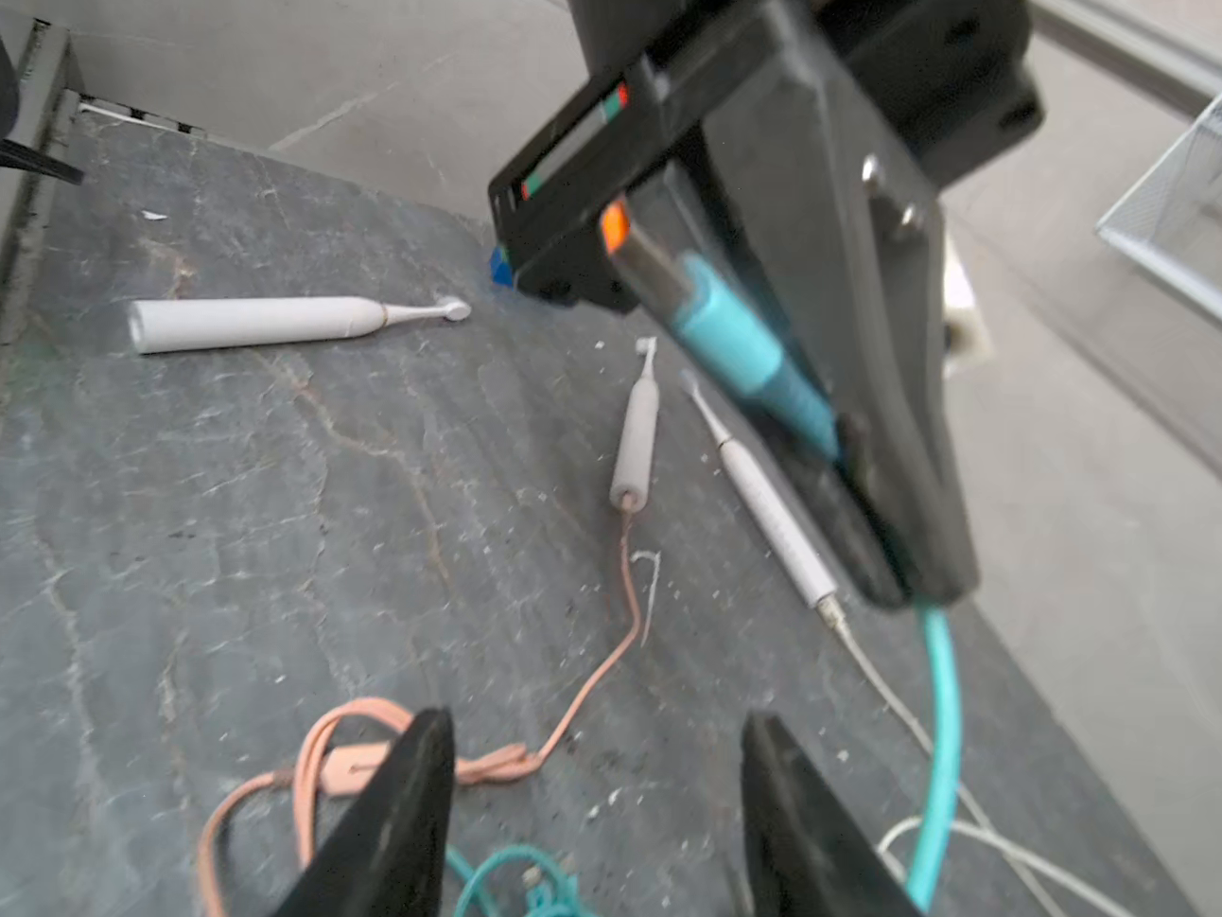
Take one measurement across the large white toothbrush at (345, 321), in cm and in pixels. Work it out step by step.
Real size ≈ 20.2 cm
Edges: (130, 327), (464, 319)
Apparent size = √((464 − 130)² + (327 − 319)²) = 334 px
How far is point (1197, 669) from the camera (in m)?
0.495
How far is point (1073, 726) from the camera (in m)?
0.550
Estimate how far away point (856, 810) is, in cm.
36.0
